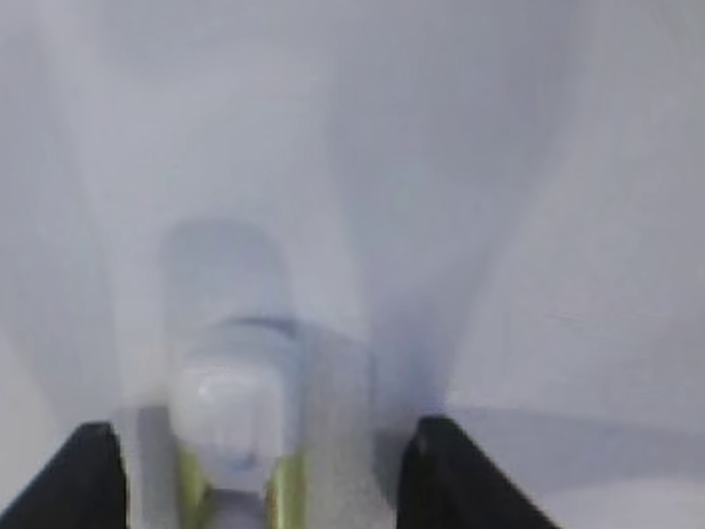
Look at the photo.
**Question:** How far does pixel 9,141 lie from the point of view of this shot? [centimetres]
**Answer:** Roughly 10.8 cm.

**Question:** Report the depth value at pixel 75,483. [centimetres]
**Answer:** 9.7 cm.

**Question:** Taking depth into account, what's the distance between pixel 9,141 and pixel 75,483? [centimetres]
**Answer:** I get 3.9 cm.

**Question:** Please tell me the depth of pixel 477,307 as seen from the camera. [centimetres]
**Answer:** 11.5 cm, roughly.

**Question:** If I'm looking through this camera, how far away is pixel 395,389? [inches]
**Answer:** Approximately 4.7 in.

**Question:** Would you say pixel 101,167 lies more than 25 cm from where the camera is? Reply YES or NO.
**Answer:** NO.

